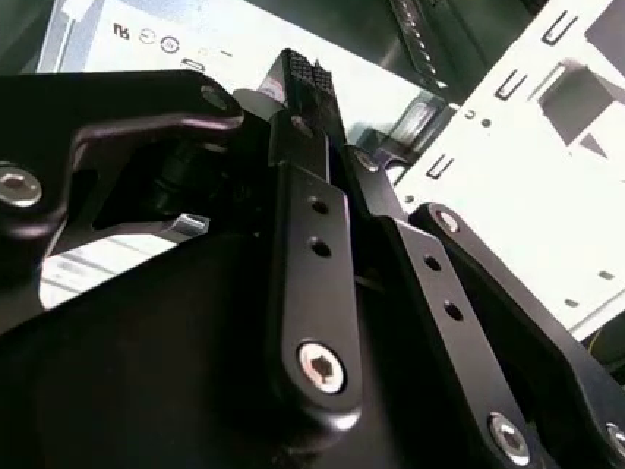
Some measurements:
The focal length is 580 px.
- range to the spot at pixel (603, 50): 0.349m.
- the spot at pixel (398, 241) depth value: 0.107m.
- the spot at pixel (5, 274) z distance from camera: 0.073m.
- camera-nearest of the spot at pixel (555, 183) and the spot at pixel (359, 396): The spot at pixel (359, 396).
- the spot at pixel (0, 150) camera depth: 0.075m.
- the spot at pixel (182, 327) camera distance: 0.075m.
